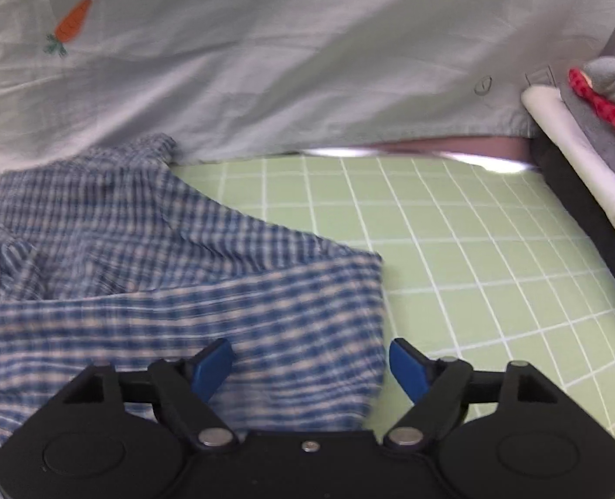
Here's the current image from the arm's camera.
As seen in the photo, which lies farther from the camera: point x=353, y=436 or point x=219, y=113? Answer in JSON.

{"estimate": "point x=219, y=113"}

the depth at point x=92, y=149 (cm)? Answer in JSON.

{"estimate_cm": 27.9}

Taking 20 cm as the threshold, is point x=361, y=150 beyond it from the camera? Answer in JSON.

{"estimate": true}

